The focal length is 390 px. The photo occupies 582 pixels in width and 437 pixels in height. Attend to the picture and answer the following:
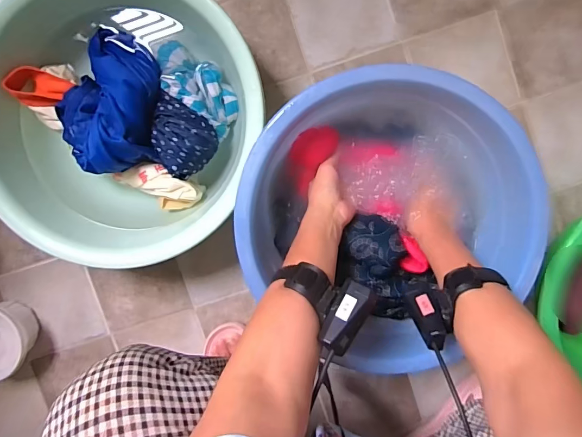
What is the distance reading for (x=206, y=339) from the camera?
656 millimetres

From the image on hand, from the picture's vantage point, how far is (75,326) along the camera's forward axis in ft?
2.196

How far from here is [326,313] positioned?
1.302 ft

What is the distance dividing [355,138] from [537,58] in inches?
12.32

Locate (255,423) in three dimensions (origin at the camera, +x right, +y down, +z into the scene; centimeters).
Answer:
(-2.6, 15.1, 30.8)

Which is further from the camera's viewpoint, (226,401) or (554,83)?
(554,83)

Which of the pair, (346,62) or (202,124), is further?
(346,62)

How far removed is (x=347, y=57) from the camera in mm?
581

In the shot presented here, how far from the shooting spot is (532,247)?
467 millimetres

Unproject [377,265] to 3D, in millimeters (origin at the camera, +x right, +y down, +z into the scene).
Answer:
(113, 59, 520)

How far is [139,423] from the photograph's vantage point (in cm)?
29.1

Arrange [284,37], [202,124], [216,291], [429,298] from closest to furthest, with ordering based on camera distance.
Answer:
[429,298] → [202,124] → [284,37] → [216,291]

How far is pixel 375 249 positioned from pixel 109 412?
1.127 feet

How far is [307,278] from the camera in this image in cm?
40.6

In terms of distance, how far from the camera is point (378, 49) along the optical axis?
579 millimetres

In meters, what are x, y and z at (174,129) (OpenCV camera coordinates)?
(-0.159, -0.122, 0.511)

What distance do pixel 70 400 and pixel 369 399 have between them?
51.2 cm

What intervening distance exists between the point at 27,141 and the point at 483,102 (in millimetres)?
618

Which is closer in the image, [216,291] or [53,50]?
[53,50]

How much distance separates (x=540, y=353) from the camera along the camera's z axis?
1.097 feet

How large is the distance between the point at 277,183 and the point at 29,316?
0.475m

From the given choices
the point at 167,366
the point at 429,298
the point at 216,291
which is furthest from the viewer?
the point at 216,291

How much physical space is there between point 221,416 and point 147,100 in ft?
1.380
